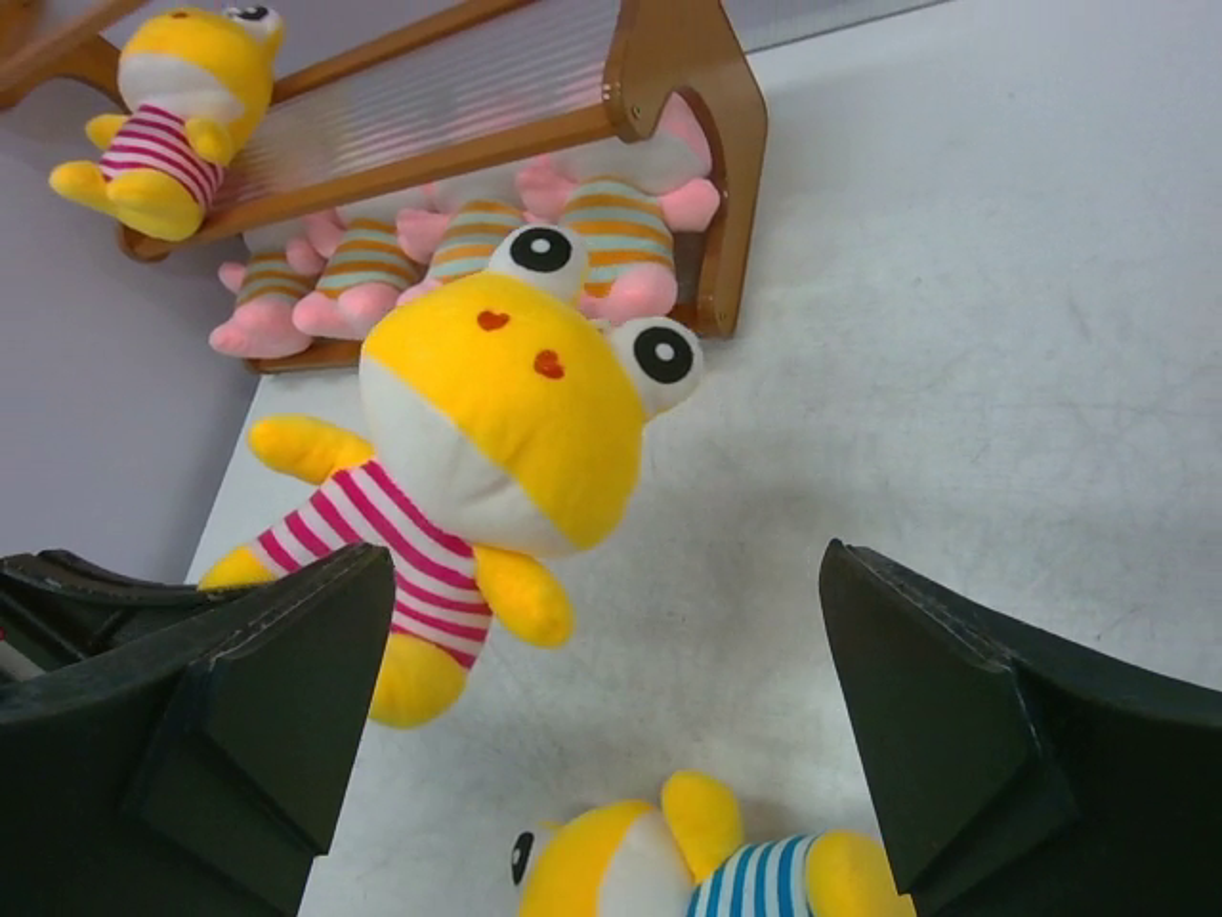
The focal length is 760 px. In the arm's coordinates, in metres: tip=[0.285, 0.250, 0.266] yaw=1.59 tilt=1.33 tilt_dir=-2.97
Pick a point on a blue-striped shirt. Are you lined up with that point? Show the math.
Blue-striped shirt: pixel (760, 879)
Going straight down, the gripper lands at: (893, 689)
Offset right in the picture ≈ -0.047 m
Offset up in the picture ≈ -0.077 m
Picture right, in the arm's axes = (cos(yaw), sin(yaw)) = (cos(1.59), sin(1.59)) = (-0.019, 1.000)
Picture up, in the arm's axes = (-sin(yaw), cos(yaw)) = (-1.000, -0.019)
Move = offset right · picture right + offset up · picture up = -0.047 · (-0.019, 1.000) + (-0.077) · (-1.000, -0.019) = (0.078, -0.046) m
Target = tip + move = (0.285, 0.250) + (0.078, -0.046) = (0.363, 0.204) m
Distance to move = √(0.078² + (-0.046)²) = 0.091 m
Lined up (within 0.02 m)? 0.091 ≥ 0.02, so no
